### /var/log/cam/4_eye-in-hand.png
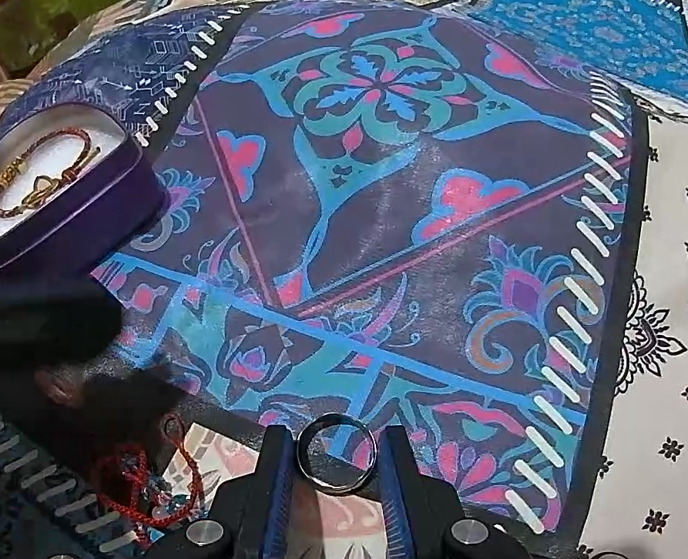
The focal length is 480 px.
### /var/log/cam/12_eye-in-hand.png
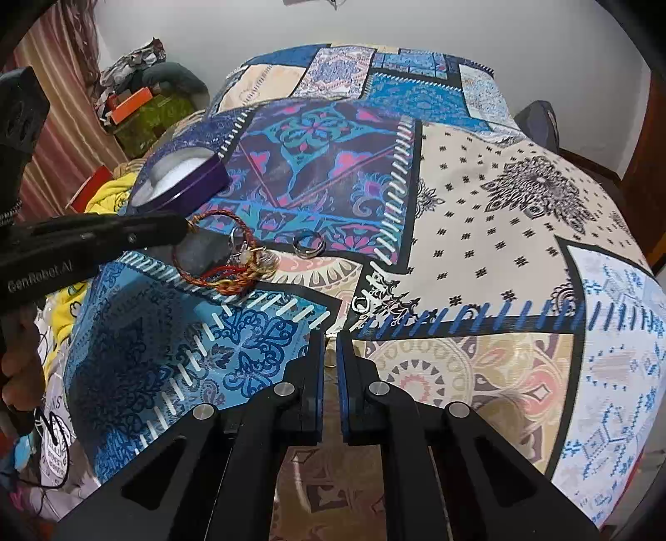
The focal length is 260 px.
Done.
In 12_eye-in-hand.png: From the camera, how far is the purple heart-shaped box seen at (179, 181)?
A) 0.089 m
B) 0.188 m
B)
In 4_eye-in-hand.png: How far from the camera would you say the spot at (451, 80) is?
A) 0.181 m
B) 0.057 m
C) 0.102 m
A)
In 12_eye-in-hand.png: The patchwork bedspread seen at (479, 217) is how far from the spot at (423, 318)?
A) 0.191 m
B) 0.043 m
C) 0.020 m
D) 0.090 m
D)
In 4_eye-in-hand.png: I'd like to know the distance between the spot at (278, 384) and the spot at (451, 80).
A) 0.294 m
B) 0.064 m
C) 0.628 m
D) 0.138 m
D)
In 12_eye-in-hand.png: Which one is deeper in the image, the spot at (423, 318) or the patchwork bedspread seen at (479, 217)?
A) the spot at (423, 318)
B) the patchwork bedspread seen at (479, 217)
B)
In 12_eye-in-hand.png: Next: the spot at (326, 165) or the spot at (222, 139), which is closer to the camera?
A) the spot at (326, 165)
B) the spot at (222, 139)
A)
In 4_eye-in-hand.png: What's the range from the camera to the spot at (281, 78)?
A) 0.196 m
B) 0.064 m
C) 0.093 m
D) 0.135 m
A)
